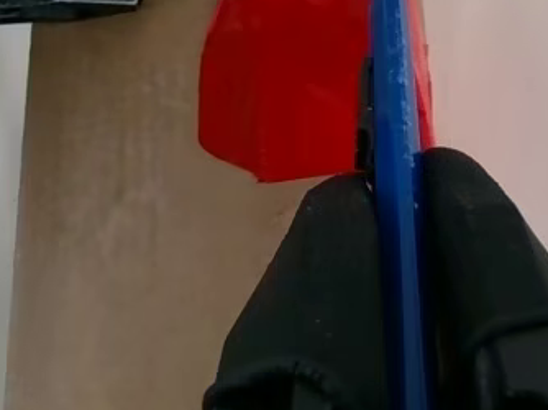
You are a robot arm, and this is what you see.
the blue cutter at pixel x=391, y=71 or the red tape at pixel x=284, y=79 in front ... blue cutter
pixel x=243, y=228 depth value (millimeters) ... 119
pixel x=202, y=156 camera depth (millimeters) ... 126
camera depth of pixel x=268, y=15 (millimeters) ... 125
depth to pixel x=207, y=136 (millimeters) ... 126
